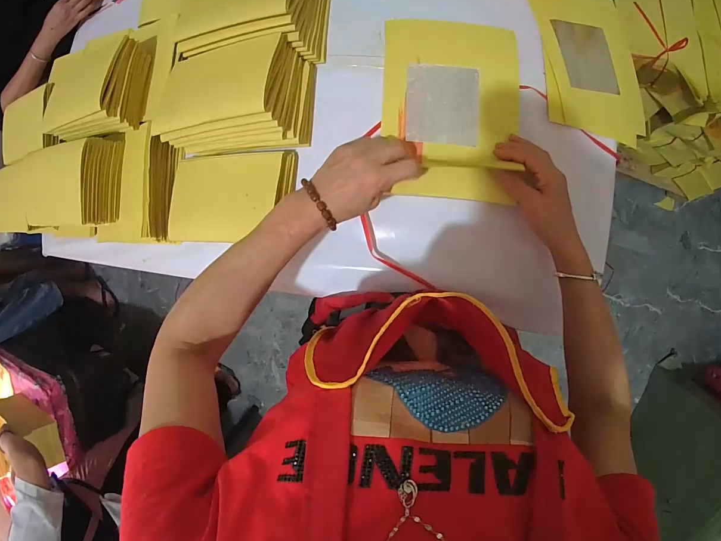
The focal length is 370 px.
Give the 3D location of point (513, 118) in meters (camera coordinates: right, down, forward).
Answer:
(0.179, -0.181, 0.378)

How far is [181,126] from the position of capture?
365mm

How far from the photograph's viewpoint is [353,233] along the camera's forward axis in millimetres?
498

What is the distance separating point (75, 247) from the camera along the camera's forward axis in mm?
542

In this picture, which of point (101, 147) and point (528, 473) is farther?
point (101, 147)

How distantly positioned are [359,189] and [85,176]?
1.140ft

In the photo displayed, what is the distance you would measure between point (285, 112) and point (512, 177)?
0.258m

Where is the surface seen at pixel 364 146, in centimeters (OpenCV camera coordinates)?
(0.4, -12.0, 34.2)

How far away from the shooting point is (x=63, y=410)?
77.8 cm

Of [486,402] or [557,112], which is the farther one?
[557,112]

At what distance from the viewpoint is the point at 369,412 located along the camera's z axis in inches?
8.03

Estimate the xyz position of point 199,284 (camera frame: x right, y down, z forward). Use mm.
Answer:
(-151, 11, 320)

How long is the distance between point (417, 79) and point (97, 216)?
0.435m

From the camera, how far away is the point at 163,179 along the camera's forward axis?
44.9 cm

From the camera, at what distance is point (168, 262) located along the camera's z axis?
0.495m

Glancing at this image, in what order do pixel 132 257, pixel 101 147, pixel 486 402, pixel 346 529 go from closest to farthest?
pixel 346 529 → pixel 486 402 → pixel 101 147 → pixel 132 257

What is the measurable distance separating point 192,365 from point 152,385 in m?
0.042

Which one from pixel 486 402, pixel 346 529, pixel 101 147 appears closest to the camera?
pixel 346 529

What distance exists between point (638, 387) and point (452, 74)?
1.691m

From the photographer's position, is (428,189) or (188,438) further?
(428,189)

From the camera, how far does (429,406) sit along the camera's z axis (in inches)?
8.22

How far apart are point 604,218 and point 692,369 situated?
162.0 centimetres

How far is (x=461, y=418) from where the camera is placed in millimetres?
202
